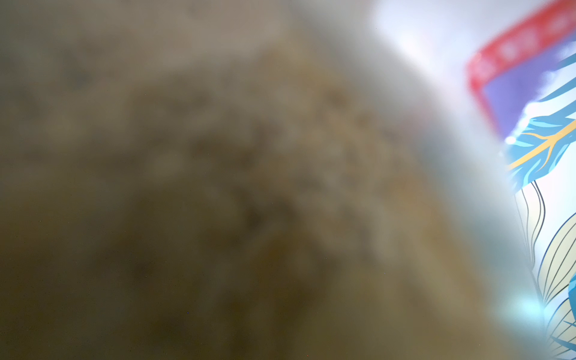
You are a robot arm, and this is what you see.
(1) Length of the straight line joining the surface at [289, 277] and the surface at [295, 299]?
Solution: roughly 0.6 centimeters
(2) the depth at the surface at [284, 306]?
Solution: roughly 5.8 centimeters
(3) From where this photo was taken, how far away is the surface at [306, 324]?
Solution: roughly 5.8 centimeters
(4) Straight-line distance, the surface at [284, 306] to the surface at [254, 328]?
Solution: roughly 1.0 centimeters
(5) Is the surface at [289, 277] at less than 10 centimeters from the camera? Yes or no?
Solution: yes
